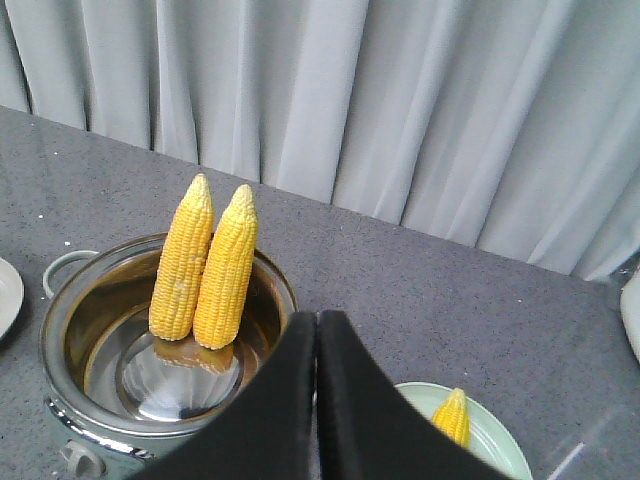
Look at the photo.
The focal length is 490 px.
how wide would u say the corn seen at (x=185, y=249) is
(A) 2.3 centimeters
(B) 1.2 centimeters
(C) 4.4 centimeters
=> C
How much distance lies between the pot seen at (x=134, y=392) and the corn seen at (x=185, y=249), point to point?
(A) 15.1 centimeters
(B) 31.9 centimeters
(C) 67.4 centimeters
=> A
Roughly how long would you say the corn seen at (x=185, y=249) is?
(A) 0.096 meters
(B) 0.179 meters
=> B
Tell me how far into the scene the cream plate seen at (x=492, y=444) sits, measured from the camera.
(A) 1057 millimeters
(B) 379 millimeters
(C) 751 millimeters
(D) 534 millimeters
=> D
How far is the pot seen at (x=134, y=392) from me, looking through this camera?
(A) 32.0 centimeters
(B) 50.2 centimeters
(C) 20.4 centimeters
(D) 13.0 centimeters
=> B
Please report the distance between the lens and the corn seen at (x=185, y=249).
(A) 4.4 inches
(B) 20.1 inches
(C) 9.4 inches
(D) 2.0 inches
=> B
